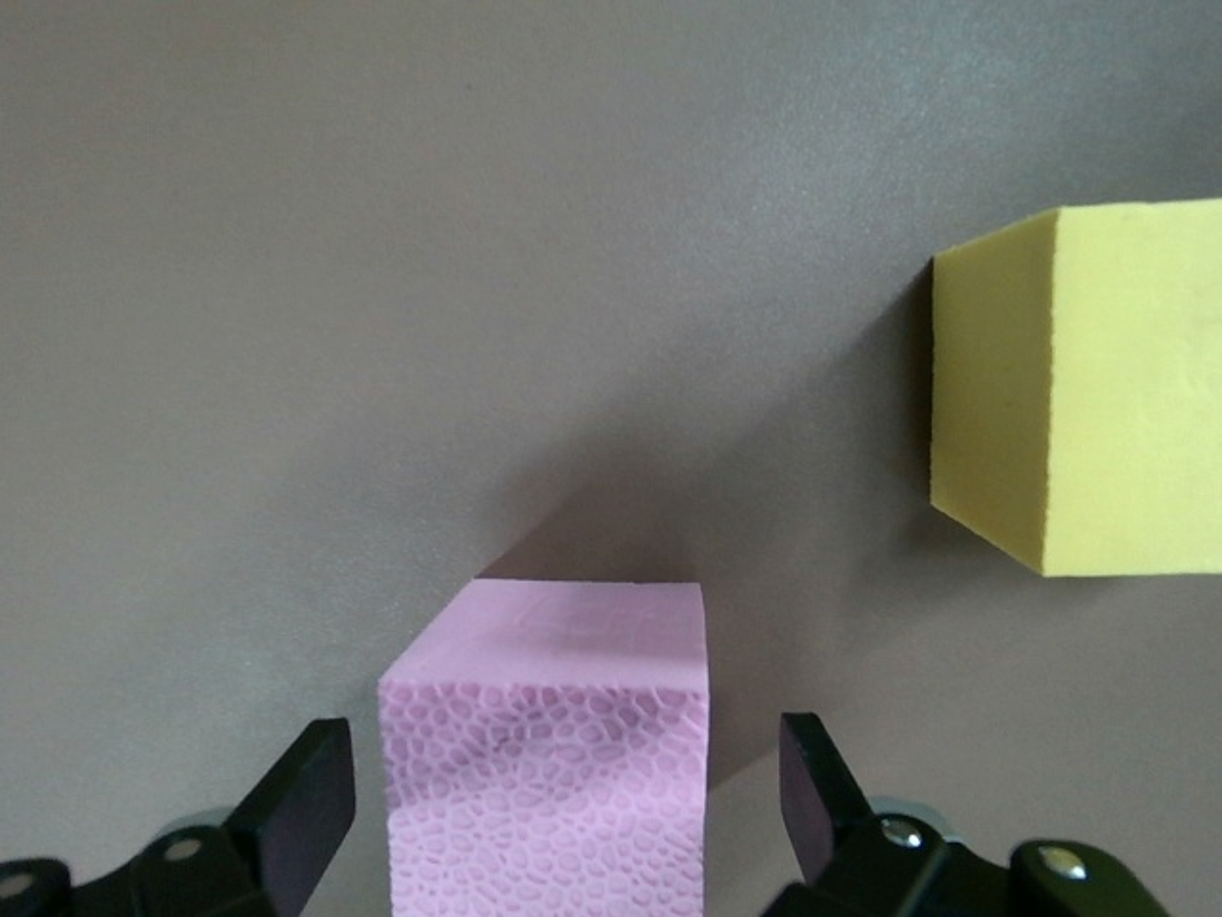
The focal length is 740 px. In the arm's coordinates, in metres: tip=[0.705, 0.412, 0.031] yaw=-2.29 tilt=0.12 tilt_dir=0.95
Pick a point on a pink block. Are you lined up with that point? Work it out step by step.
Pink block: pixel (545, 711)
Spot straight below the gripper: (567, 730)
Gap right in the image ≈ 0.003 m
Gap up in the image ≈ 0.021 m
Image right, in the arm's axes = (cos(yaw), sin(yaw)) = (cos(-2.29), sin(-2.29)) = (-0.659, -0.752)
Image up, in the arm's axes = (-sin(yaw), cos(yaw)) = (0.752, -0.659)
Move = gap right × image right + gap up × image up = 0.003 × (-0.659, -0.752) + 0.021 × (0.752, -0.659) = (0.014, -0.016) m
Target = tip + move = (0.705, 0.412) + (0.014, -0.016) = (0.719, 0.396) m
Distance to move = √(0.014² + (-0.016)²) = 0.021 m
Lined up (within 0.02 m)? 0.021 ≥ 0.02, so no
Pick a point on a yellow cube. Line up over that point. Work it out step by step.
Yellow cube: pixel (1075, 316)
Spot straight below the gripper: (567, 730)
Gap right in the image ≈ 0.089 m
Gap up in the image ≈ 0.087 m
Image right, in the arm's axes = (cos(yaw), sin(yaw)) = (cos(-2.29), sin(-2.29)) = (-0.659, -0.752)
Image up, in the arm's axes = (-sin(yaw), cos(yaw)) = (0.752, -0.659)
Move = gap right × image right + gap up × image up = 0.089 × (-0.659, -0.752) + 0.087 × (0.752, -0.659) = (0.007, -0.124) m
Target = tip + move = (0.705, 0.412) + (0.007, -0.124) = (0.712, 0.288) m
Distance to move = √(0.007² + (-0.124)²) = 0.124 m
Lined up already (within 0.02 m)? 0.124 ≥ 0.02, so no
